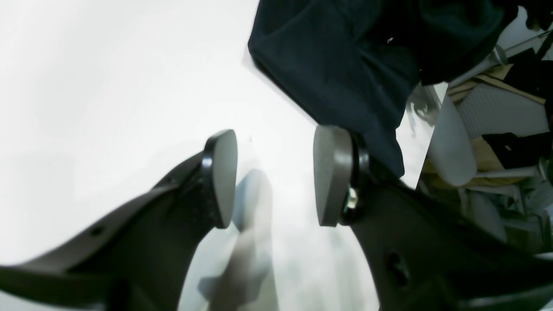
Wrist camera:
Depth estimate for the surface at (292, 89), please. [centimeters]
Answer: 21.7 cm.
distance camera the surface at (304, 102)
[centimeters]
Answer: 22.4 cm.
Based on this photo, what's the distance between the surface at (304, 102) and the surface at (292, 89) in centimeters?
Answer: 1.8 cm.
